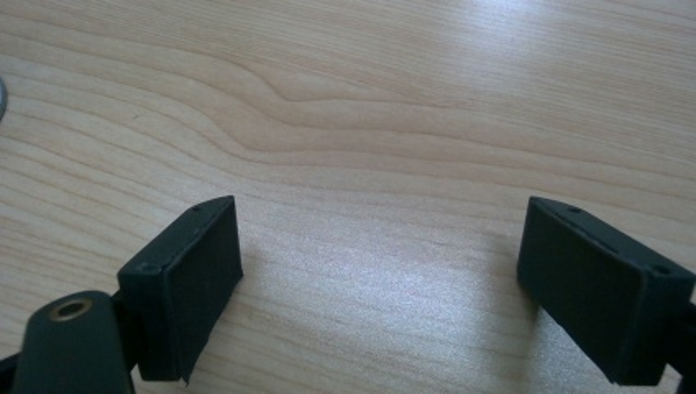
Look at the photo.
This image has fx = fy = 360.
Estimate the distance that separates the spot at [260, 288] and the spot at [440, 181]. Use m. 0.066 m or so.
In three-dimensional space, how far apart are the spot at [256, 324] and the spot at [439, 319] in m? The distance is about 0.050 m.
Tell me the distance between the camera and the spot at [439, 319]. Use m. That's 0.097 m.
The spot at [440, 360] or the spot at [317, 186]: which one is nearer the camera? the spot at [440, 360]
